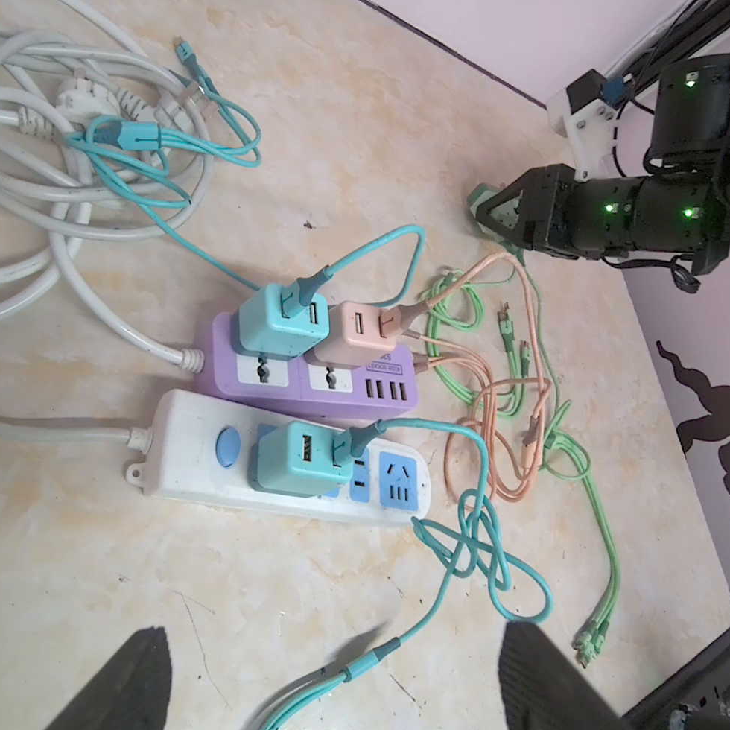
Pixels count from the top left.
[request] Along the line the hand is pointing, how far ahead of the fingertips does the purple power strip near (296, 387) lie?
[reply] About 212 mm.
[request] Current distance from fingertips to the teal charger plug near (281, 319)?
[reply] 187 mm, roughly.
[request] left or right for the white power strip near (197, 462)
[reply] Left for the white power strip near (197, 462).
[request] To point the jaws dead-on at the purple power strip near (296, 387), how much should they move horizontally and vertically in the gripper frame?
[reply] You'd move 18 mm to the left and 60 mm down.
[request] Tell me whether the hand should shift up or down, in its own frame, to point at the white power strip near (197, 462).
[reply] For pointing at the white power strip near (197, 462), the required vertical shift in the tool frame is down.
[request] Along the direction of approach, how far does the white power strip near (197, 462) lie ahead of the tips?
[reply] 153 mm forward.
